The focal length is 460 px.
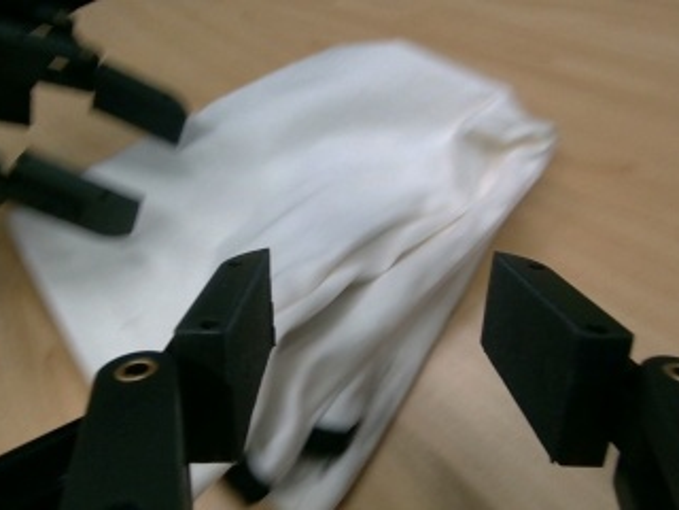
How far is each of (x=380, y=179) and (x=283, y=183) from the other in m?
0.043

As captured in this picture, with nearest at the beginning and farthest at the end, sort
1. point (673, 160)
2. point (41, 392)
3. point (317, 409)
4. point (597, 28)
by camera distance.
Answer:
1. point (317, 409)
2. point (41, 392)
3. point (673, 160)
4. point (597, 28)

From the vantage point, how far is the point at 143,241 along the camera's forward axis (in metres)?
0.203

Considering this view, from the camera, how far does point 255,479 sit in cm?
12.6

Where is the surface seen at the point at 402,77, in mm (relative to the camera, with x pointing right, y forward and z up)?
(27, 197, 76)

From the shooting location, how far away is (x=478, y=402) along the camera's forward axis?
0.467 ft

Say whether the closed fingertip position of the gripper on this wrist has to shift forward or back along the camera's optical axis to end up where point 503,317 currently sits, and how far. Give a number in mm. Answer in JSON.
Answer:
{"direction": "back", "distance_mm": 19}

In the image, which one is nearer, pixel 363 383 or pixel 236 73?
pixel 363 383

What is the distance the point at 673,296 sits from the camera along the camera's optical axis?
0.157m

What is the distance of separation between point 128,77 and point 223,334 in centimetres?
17.5

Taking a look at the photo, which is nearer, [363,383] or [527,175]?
[363,383]

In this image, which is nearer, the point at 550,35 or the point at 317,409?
the point at 317,409

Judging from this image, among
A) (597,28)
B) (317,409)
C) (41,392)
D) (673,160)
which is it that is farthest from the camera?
(597,28)

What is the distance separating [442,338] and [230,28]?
31.0 centimetres

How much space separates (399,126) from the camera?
19.5cm

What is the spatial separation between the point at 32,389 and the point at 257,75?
8.70 inches

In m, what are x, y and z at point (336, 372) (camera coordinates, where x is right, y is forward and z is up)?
(-0.001, 0.137, -0.035)

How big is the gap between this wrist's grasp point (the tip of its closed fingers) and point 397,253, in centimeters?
4.7

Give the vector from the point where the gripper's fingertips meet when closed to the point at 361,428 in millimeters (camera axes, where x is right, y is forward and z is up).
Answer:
(-1, 28, -46)

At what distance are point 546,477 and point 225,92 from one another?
269 millimetres

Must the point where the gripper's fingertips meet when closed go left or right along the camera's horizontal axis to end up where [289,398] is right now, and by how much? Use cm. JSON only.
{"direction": "left", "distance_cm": 2.2}

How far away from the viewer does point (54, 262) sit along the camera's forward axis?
0.212m

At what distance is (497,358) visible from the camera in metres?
0.096

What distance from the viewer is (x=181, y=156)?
8.70 inches

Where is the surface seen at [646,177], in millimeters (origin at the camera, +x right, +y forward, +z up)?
(129, 194, 33)

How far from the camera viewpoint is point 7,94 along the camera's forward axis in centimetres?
19.5

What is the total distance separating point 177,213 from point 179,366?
0.486 feet
